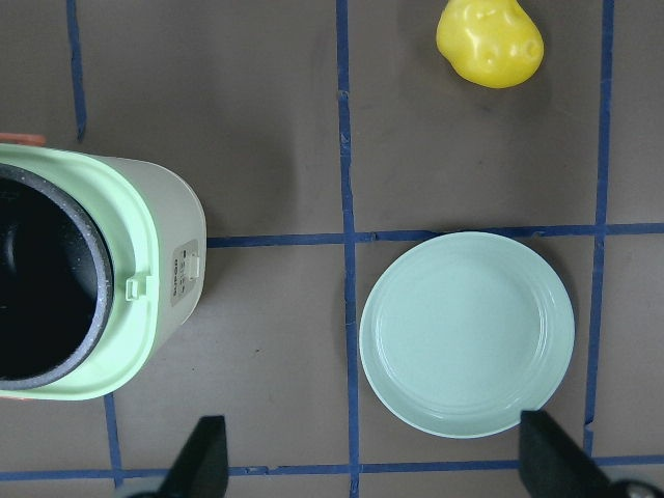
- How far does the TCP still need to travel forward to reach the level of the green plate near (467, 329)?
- roughly 30.1 centimeters
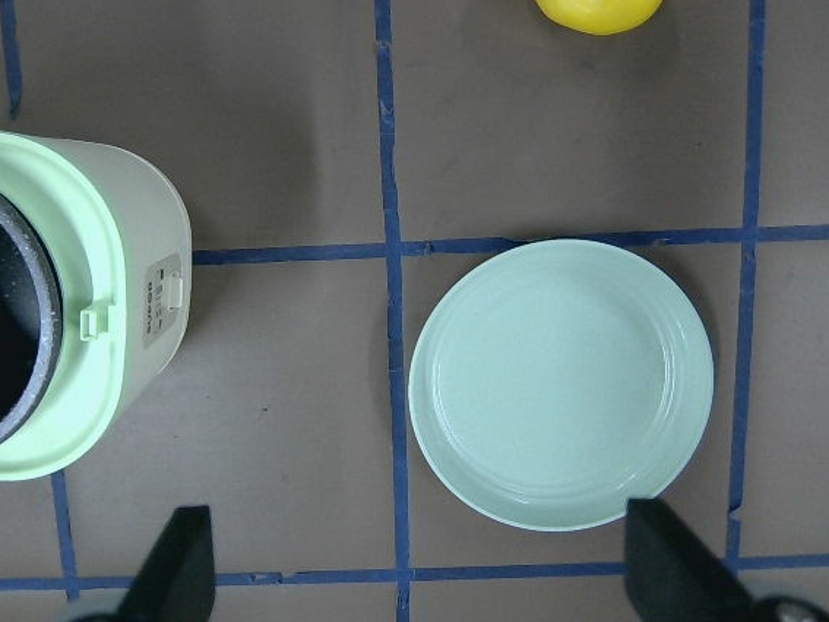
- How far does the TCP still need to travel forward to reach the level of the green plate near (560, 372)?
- roughly 30.0 centimeters
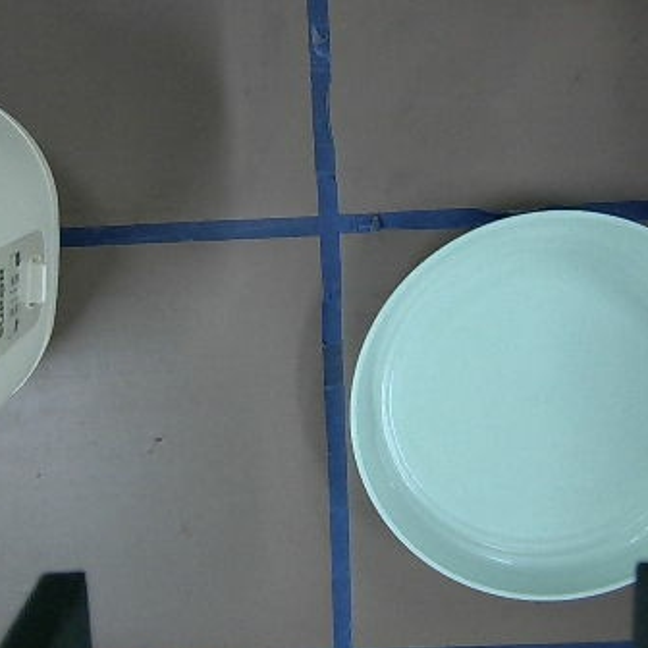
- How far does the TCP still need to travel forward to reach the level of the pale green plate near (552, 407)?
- roughly 29.4 centimeters
